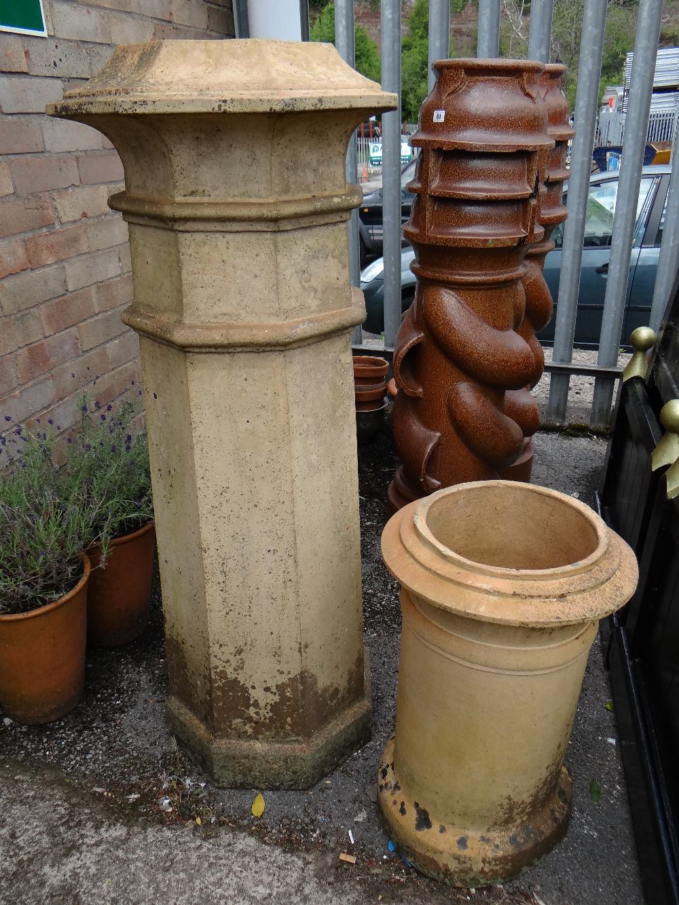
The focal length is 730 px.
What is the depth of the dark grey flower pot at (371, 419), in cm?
437.5
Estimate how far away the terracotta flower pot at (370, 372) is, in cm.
437.5
